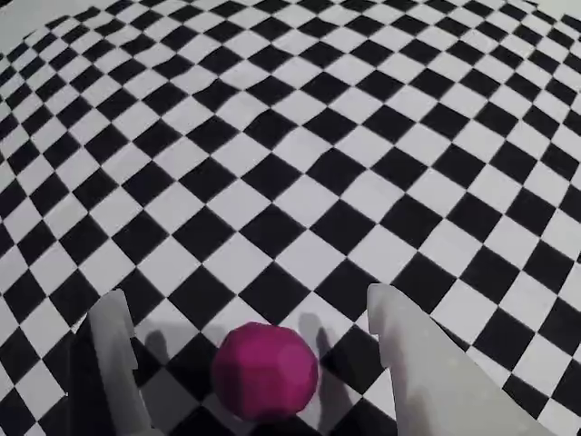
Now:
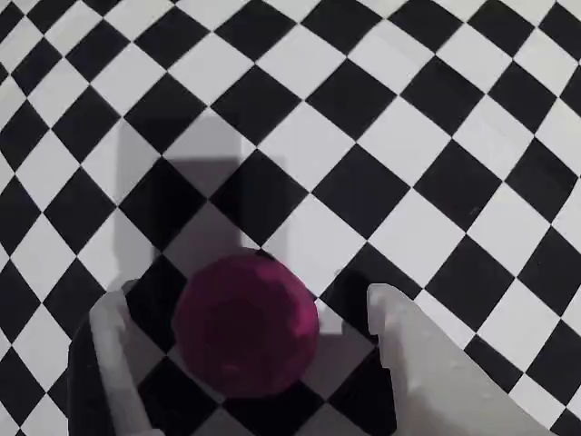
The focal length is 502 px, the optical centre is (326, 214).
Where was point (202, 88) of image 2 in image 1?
[232, 218]
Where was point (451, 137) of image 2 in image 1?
[417, 250]
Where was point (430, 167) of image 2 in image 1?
[401, 272]
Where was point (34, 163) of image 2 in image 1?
[96, 261]
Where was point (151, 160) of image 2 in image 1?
[193, 267]
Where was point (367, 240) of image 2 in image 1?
[355, 323]
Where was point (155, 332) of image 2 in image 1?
[194, 388]
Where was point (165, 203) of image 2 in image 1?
[205, 297]
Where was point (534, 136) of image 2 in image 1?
[482, 245]
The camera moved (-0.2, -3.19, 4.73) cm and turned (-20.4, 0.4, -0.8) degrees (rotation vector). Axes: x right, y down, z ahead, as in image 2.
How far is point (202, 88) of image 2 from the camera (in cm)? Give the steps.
Same point in image 1: (232, 218)
Lens distortion: too large to triangulate
Estimated depth: about 14.4 cm
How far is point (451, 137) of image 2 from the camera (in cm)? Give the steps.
Same point in image 1: (417, 250)
Lens distortion: small
Corrected for the turn = (417, 250) rotated by (20.4, -0.4, 0.8) degrees = (418, 69)
Disparity in y = 69 - 137 = -68 px
Pixels from centre = 69 - 214 = -145 px
Depth = (focal length * move down - pixels from centre * move ahead) / disparity = (502 * (-3.19) - (-145) * 4.73) / (-68) = (-1601.38 - (-685.85)) / (-68) = -915.53 / (-68) = 13.5 cm
